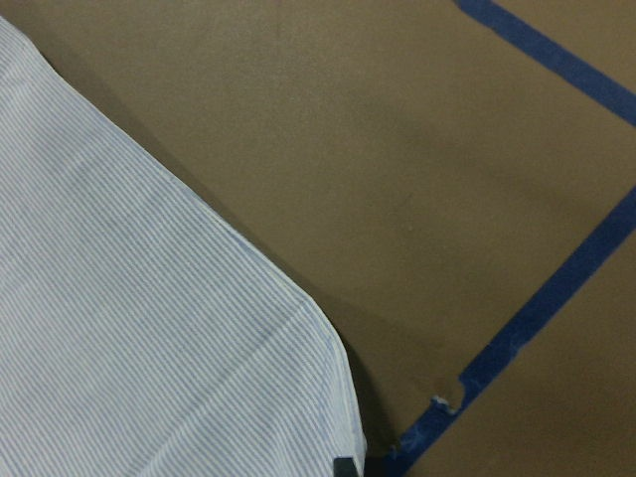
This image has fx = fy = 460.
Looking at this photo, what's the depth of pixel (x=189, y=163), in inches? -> Its depth is about 8.5 in.
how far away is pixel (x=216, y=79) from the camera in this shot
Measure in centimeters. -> 21.8 cm.
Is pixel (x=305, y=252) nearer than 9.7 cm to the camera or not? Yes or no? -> no
